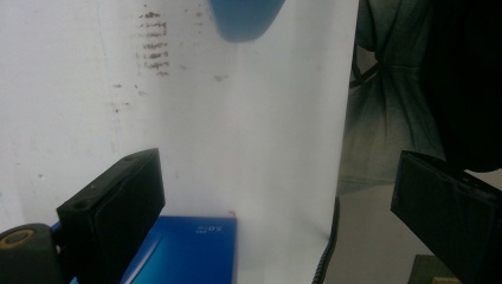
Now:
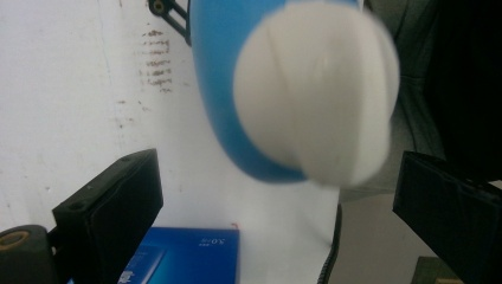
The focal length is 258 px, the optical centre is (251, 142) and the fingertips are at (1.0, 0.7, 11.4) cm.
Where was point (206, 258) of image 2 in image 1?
[203, 248]
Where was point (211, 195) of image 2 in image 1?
[208, 182]
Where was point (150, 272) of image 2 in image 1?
[143, 262]
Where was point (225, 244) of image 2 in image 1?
[222, 232]
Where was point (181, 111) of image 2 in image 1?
[178, 95]
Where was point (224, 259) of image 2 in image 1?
[221, 250]
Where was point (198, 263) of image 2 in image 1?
[194, 250]
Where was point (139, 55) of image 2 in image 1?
[135, 37]
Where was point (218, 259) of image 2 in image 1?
[215, 249]
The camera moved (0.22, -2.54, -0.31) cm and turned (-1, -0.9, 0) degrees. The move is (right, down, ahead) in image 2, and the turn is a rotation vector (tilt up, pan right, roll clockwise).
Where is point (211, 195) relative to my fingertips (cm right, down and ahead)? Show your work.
Match in image 1: (208, 182)
Lens distortion: small
With the camera's turn undone = (208, 182) rotated by (1, 0.9, 0) degrees = (212, 177)
Disparity in y = 177 - 195 = -18 px
Pixels from centre = 177 - 142 = 35 px
Depth = (focal length × move down - pixels from centre × move ahead) / disparity = (258 × (-2.54) - 35 × (-0.31)) / (-18) = (-655.32 - (-10.85)) / (-18) = -644.47 / (-18) = 35.8 cm
Right of the camera = (x - centre x) × depth / focal length = (211 - 251) × 35.8 / 258 = -5.6 cm
Down from the camera = (y - centre y) × depth / focal length = (195 - 142) × 35.8 / 258 = 7.4 cm
Offset = (right, down, depth) - fingertips = (-5.6, 7.4, 35.8) - (1.0, 0.7, 11.4) = (-6.6, 6.7, 24.4) cm
Between the fingers? no
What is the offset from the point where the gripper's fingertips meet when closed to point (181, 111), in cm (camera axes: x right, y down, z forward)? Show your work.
Match in image 1: (178, 95)
Lens distortion: small
With the camera's turn undone = (178, 95) rotated by (1, 0.9, 0) degrees = (182, 91)
Disparity in y = 91 - 111 = -20 px
Pixels from centre = 91 - 142 = -51 px
Depth = (focal length × move down - pixels from centre × move ahead) / disparity = (258 × (-2.54) - (-51) × (-0.31)) / (-20) = (-655.32 - 15.81) / (-20) = -671.13 / (-20) = 33.6 cm
Right of the camera = (x - centre x) × depth / focal length = (181 - 251) × 33.6 / 258 = -9.1 cm
Down from the camera = (y - centre y) × depth / focal length = (111 - 142) × 33.6 / 258 = -4.0 cm
Offset = (right, down, depth) - fingertips = (-9.1, -4.0, 33.6) - (1.0, 0.7, 11.4) = (-10.1, -4.7, 22.2) cm
Between the fingers? no
